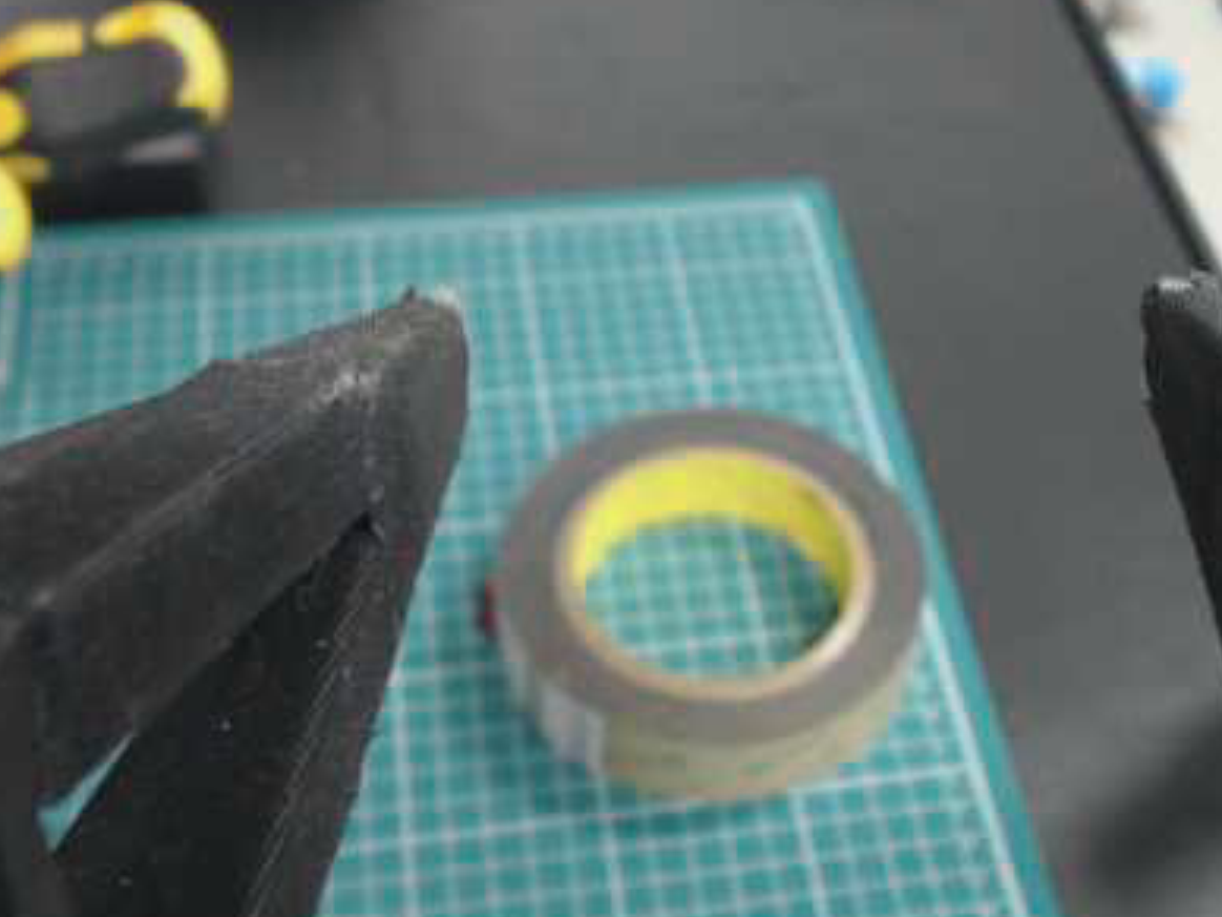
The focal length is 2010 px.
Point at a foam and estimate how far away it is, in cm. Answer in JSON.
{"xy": [707, 713], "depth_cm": 51.2}
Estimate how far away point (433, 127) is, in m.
0.706
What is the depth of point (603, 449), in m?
0.574
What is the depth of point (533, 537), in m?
0.549
